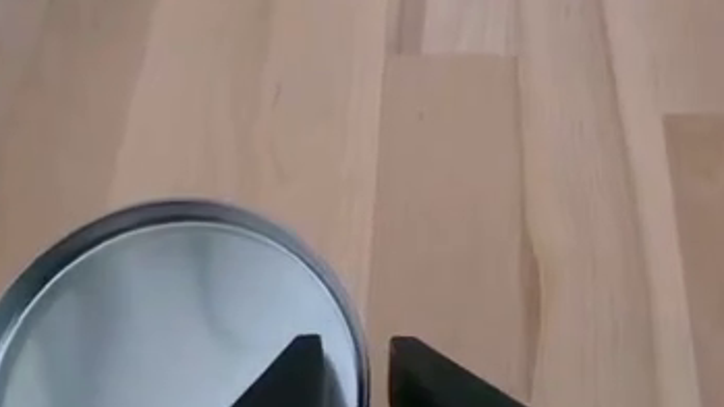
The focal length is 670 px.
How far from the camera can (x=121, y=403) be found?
107 millimetres

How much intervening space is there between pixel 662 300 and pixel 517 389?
5.2 centimetres

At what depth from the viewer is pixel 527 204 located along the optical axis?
0.22m

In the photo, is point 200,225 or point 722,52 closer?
point 200,225

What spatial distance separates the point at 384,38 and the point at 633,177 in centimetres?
10.1

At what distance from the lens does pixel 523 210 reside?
0.731 ft

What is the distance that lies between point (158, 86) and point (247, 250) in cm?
15.8

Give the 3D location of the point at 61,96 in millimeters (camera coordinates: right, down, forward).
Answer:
(-116, -41, 254)

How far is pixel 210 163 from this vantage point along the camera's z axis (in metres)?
0.24

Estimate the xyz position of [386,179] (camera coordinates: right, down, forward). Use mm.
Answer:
(8, -8, 231)

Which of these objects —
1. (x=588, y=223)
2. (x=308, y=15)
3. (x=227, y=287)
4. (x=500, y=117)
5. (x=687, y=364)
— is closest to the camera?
(x=227, y=287)

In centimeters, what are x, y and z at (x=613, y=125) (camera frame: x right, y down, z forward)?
(8.4, -2.6, 23.7)

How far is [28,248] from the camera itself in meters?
0.22

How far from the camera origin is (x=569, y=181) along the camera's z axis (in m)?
0.23

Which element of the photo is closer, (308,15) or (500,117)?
(500,117)

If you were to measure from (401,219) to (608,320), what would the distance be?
0.07 m

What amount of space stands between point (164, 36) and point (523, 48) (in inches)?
5.38

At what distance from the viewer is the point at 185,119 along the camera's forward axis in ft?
0.81

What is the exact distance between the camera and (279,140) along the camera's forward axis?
240 mm

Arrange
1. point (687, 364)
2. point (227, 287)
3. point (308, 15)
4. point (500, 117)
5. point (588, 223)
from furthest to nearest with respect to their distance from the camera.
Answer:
point (308, 15), point (500, 117), point (588, 223), point (687, 364), point (227, 287)

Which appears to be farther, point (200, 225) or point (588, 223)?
point (588, 223)

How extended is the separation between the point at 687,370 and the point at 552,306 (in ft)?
0.13

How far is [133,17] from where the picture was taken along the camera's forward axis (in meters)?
0.27
